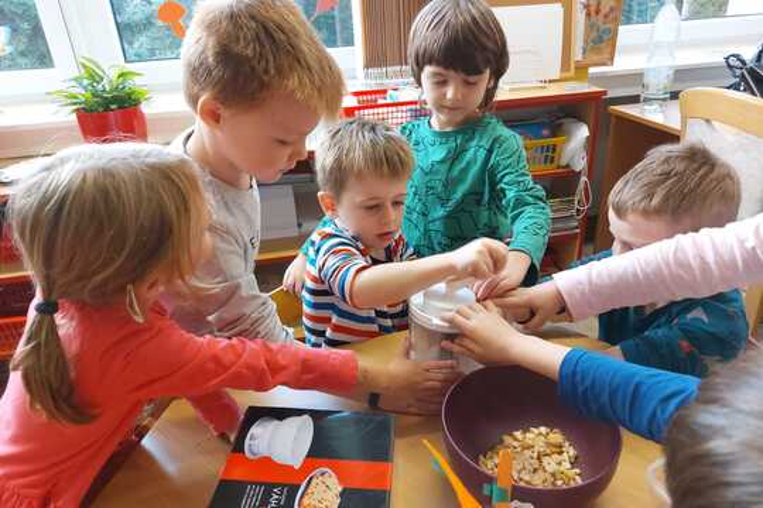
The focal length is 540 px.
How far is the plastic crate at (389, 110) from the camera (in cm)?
160.3
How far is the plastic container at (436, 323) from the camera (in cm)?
71.1
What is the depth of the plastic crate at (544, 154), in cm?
205.1
